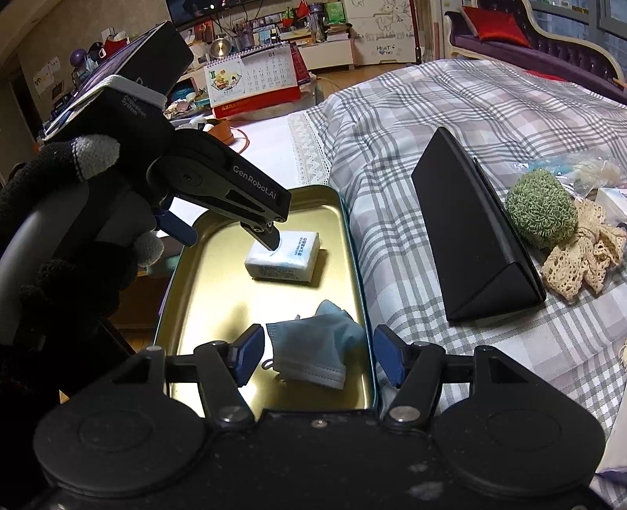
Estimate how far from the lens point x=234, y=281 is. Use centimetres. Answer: About 33 cm.
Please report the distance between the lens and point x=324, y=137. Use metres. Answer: About 0.53 m from the camera.
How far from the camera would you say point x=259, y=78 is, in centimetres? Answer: That's 66 cm.
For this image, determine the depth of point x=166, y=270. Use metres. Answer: Looks like 0.47 m.
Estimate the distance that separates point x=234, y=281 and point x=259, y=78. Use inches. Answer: 24 in
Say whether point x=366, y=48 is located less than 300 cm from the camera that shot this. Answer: Yes.
